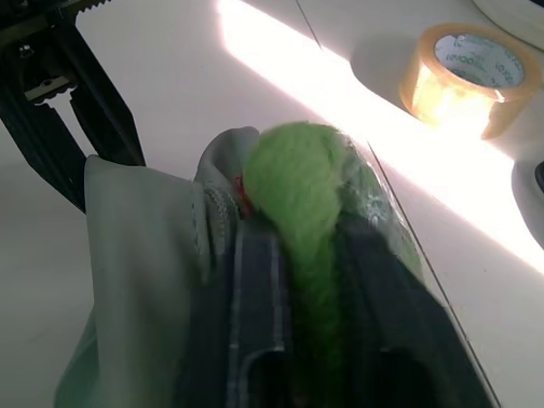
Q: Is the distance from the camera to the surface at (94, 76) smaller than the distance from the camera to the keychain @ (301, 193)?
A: no
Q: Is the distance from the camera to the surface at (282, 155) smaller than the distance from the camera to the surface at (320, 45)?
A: yes
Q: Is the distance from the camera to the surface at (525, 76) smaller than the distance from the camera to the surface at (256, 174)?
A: no
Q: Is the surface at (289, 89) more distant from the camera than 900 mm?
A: no
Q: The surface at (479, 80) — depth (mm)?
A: 376
